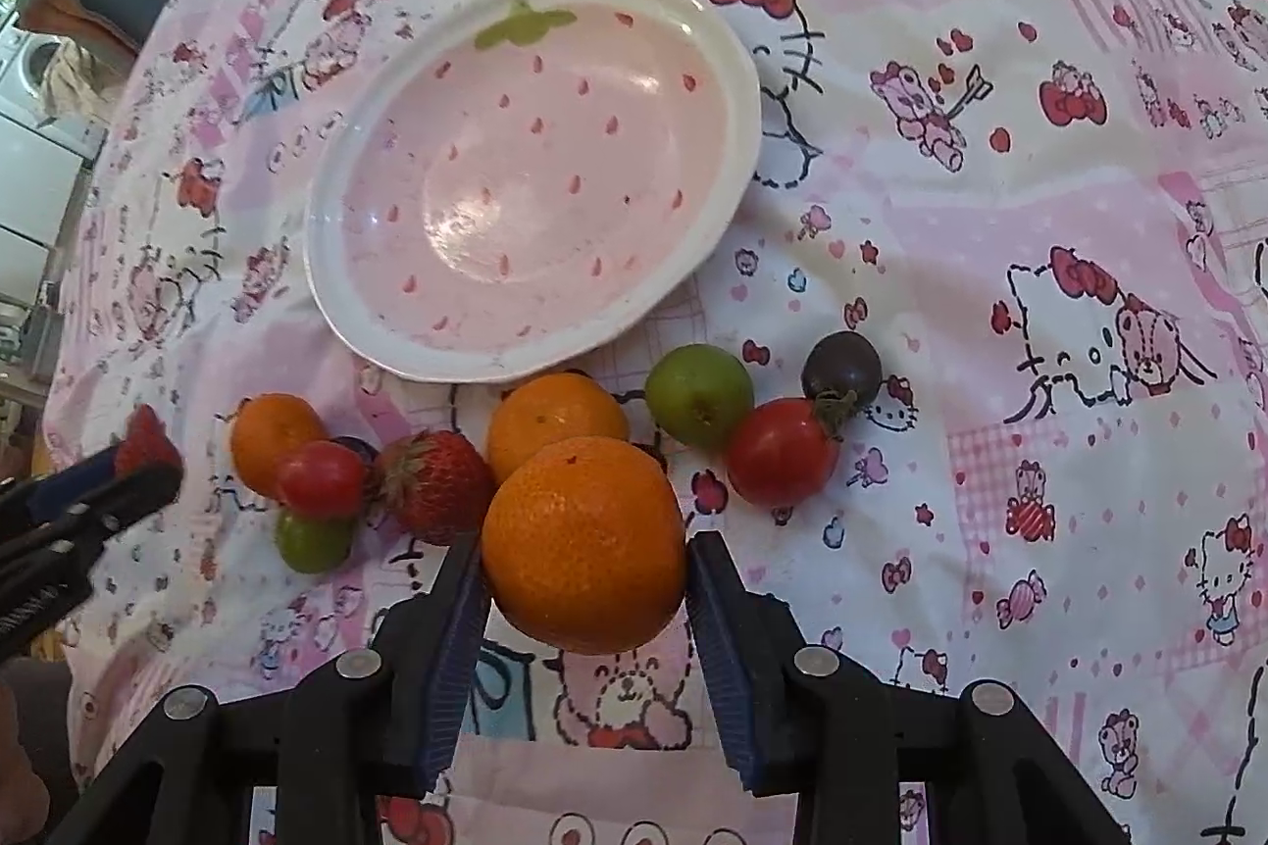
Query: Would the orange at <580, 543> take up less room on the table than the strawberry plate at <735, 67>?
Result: yes
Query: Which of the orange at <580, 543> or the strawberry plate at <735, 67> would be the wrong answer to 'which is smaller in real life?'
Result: the strawberry plate
